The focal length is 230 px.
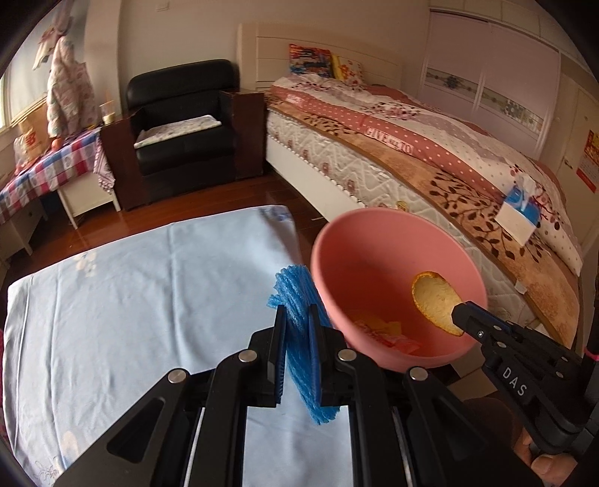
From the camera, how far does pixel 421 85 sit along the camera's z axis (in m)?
2.08

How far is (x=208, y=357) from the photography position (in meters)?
0.19

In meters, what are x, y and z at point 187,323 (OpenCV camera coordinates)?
(-0.113, 0.069, 0.208)

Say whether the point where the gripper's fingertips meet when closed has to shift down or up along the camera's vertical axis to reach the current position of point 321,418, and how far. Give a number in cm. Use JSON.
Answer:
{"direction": "down", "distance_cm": 5.4}

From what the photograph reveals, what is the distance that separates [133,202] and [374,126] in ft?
4.21

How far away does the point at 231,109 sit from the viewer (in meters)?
1.03

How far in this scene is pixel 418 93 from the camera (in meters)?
2.17

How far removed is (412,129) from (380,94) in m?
1.26

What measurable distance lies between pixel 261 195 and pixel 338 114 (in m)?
0.65

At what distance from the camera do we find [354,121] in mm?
699

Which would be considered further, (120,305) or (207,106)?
(207,106)

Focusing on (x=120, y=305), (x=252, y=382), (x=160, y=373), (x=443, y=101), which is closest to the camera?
(x=252, y=382)

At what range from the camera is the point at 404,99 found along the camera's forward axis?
147.8 cm

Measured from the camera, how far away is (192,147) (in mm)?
1026

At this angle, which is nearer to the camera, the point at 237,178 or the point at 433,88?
the point at 237,178

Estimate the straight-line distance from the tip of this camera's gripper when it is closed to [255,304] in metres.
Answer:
0.11

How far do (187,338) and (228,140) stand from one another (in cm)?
118.6

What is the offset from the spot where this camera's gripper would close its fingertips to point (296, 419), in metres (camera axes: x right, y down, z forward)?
(-0.001, 0.100, 0.025)

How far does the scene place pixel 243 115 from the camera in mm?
1061

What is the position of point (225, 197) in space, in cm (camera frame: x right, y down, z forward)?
(-40.6, -32.0, 121.8)

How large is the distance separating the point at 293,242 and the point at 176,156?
1.07 meters

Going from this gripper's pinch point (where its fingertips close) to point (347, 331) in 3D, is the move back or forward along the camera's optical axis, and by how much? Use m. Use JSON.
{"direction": "forward", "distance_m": 0.055}

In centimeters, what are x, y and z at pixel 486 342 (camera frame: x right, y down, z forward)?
(12.0, 5.6, 10.3)

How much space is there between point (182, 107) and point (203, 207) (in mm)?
790

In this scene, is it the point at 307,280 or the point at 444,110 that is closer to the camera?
the point at 307,280

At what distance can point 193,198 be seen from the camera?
1.20 meters

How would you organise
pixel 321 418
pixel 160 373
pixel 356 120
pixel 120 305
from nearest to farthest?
pixel 321 418
pixel 160 373
pixel 120 305
pixel 356 120
